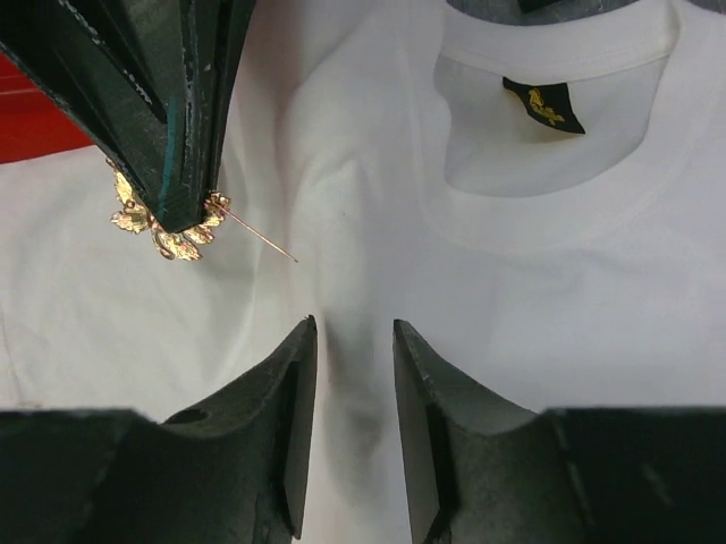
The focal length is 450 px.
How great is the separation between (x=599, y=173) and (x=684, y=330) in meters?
0.089

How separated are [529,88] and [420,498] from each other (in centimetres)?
20.8

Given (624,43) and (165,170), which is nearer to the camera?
(165,170)

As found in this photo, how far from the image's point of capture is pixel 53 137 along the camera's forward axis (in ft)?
0.767

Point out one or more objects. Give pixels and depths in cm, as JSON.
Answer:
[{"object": "brooch", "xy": [165, 230], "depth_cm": 14.4}, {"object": "black label", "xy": [545, 104], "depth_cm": 22.3}, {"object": "clothing", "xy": [545, 295], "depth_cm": 22.3}]

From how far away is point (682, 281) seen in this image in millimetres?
221

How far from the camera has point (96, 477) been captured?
0.032 meters

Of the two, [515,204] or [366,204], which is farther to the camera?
[515,204]

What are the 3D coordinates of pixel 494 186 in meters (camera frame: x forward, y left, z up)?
(0.219, -0.066, 0.043)

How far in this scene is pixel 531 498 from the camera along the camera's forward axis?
0.042 meters

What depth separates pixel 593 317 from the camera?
0.222 meters

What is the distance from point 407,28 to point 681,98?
5.96 inches

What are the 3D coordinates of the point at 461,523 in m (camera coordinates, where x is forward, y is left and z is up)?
(0.066, -0.015, -0.037)

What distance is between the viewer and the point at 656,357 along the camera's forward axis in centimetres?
22.1

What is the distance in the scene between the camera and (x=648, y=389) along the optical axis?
0.221 m

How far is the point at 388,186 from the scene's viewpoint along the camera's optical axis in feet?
0.559

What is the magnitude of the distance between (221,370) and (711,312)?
24.8 cm

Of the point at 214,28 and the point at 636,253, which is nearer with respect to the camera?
the point at 214,28
